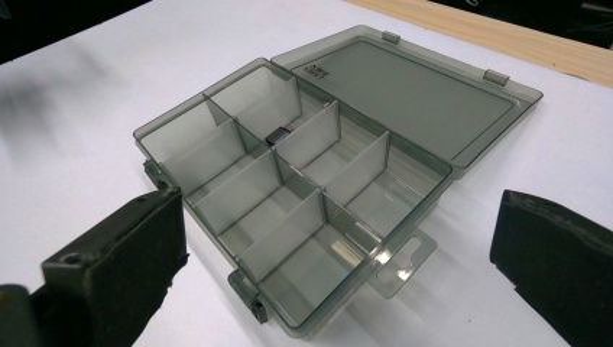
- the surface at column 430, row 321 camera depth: 17.5 cm.
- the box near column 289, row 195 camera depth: 23.7 cm.
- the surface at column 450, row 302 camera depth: 17.9 cm.
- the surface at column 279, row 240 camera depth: 18.9 cm.
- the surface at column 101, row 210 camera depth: 25.6 cm.
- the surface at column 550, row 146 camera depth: 23.3 cm.
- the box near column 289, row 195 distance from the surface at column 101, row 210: 15.7 cm.
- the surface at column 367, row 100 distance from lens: 28.9 cm.
